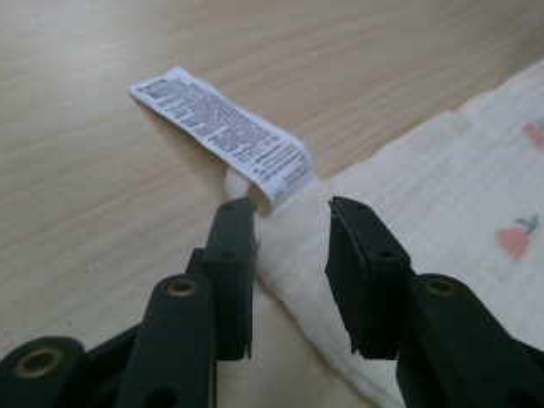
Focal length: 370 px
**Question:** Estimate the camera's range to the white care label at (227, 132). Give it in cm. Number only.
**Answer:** 15.3

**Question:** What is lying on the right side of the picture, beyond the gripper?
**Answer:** It is a pale cloth with a reddish fruit-like print.

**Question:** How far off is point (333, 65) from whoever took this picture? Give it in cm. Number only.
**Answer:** 20.9

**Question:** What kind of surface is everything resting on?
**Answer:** It is a light surface with a wood-grain look.

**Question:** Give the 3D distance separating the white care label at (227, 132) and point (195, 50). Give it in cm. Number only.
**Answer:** 6.2

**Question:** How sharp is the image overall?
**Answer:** Slightly soft and grainy.

